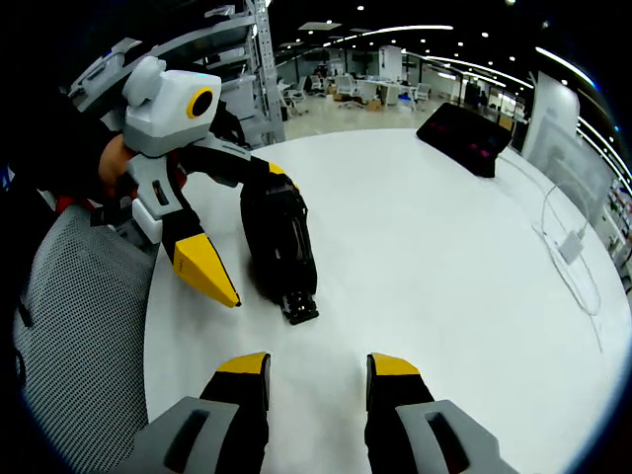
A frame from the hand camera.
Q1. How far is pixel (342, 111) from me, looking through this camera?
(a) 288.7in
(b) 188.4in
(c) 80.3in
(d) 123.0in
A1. (d) 123.0in

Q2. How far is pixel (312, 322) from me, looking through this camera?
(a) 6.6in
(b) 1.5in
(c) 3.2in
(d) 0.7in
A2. (a) 6.6in

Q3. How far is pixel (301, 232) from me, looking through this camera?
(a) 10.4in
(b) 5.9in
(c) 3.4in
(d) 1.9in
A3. (b) 5.9in

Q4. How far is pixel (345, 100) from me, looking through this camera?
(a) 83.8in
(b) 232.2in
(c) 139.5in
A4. (c) 139.5in

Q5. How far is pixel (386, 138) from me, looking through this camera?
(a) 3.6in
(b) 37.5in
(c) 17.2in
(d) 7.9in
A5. (c) 17.2in

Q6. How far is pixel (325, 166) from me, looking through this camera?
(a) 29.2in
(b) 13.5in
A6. (b) 13.5in

